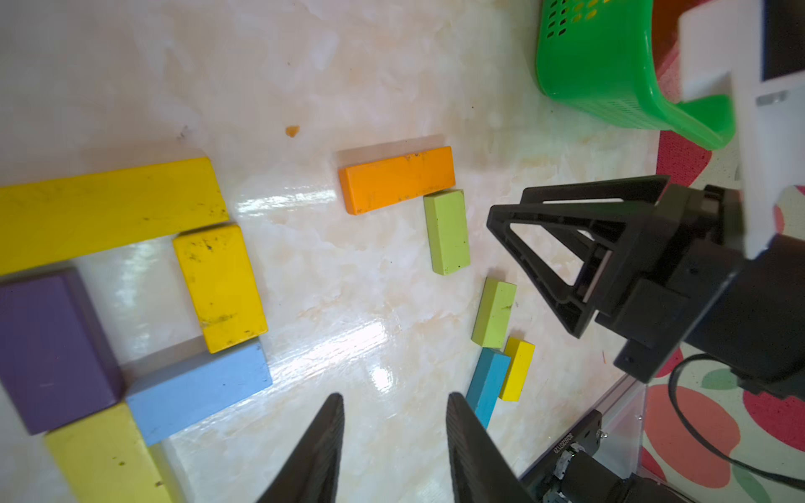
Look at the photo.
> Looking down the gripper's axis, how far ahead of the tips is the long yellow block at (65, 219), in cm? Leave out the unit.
4.4
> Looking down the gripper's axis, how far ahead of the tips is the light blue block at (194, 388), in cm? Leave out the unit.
3.7
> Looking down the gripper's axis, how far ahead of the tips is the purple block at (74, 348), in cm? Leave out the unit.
2.7
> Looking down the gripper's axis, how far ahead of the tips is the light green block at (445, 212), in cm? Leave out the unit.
13.9
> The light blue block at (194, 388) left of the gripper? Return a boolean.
true
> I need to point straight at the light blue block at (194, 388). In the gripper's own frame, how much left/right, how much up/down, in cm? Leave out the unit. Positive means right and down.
[-10.5, 3.9]
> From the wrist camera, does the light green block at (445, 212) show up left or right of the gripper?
right
